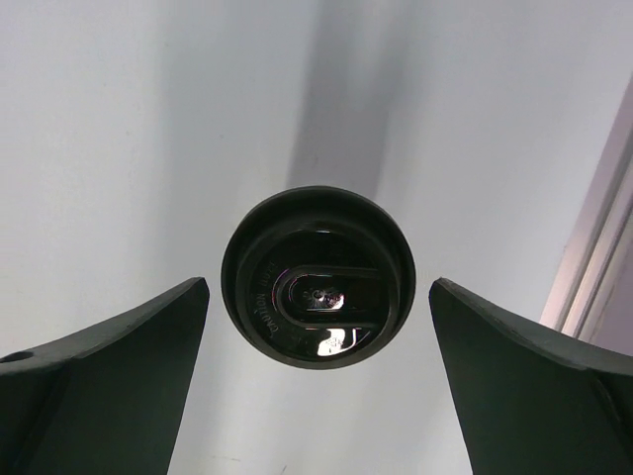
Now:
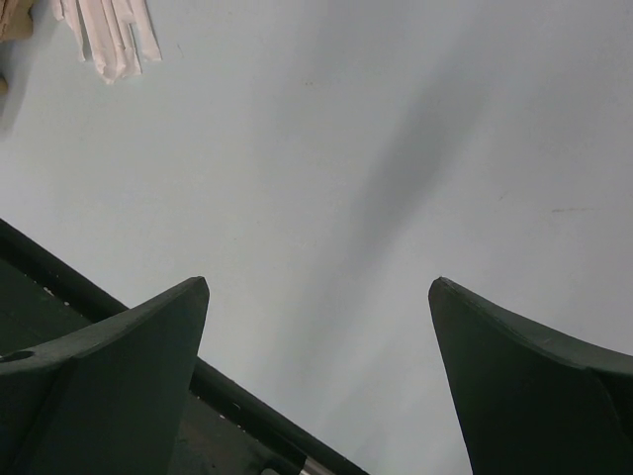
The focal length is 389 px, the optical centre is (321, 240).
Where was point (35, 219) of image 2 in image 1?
out of view
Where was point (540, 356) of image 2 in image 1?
on the gripper
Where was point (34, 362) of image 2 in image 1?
on the gripper
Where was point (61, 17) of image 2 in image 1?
out of view
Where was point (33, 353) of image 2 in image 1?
on the gripper
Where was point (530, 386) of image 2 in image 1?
on the gripper
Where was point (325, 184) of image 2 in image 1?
out of view
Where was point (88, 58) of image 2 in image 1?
out of view
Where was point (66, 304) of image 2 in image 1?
out of view
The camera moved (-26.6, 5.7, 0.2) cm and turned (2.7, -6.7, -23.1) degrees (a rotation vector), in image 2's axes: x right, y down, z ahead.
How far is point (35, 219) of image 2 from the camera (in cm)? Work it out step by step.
Same point in image 1: out of view, so can't triangulate
Estimated depth ≈ 41.2 cm
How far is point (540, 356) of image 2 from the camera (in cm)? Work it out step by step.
Same point in image 1: it moves with the camera, so can't triangulate
Estimated depth ≈ 7.5 cm
